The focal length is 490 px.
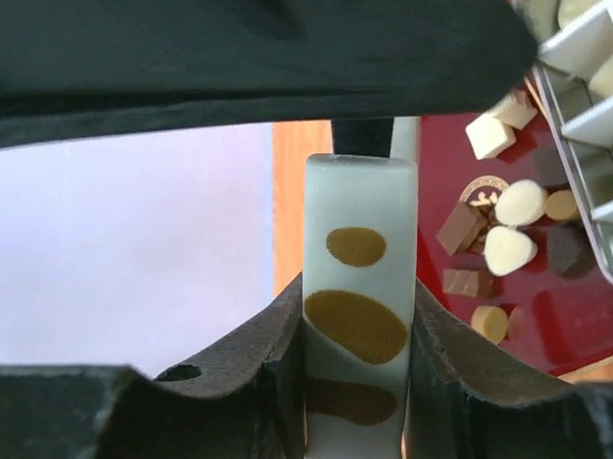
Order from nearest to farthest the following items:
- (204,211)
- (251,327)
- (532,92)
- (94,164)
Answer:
(251,327) → (532,92) → (94,164) → (204,211)

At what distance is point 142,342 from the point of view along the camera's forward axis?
0.566 m

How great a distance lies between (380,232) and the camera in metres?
0.095

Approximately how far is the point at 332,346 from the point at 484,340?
0.102 ft

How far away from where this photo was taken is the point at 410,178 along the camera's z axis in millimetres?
92

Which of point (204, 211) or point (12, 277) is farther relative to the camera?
point (204, 211)

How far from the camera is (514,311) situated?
12.09 inches

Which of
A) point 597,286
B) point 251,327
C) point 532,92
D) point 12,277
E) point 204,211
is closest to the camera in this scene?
point 251,327

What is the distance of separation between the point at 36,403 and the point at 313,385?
0.245 ft

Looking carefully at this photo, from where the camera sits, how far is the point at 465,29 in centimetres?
6.2

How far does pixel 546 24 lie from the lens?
0.262m

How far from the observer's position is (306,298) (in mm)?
101

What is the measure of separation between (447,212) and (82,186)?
393 mm

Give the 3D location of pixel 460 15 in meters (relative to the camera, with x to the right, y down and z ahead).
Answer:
(0.020, -0.028, 0.061)

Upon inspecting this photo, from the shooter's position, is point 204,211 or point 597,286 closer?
point 597,286

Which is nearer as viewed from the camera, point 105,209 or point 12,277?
point 12,277

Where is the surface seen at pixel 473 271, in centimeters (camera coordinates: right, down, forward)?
(11.4, 2.9, 32.0)

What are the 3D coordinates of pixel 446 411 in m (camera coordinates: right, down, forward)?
(0.018, 0.024, 0.062)

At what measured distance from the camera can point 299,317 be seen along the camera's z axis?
104mm

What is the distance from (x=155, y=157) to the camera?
0.585m

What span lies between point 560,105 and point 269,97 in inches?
9.05

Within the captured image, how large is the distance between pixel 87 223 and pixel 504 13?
551 mm

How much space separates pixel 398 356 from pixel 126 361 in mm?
518
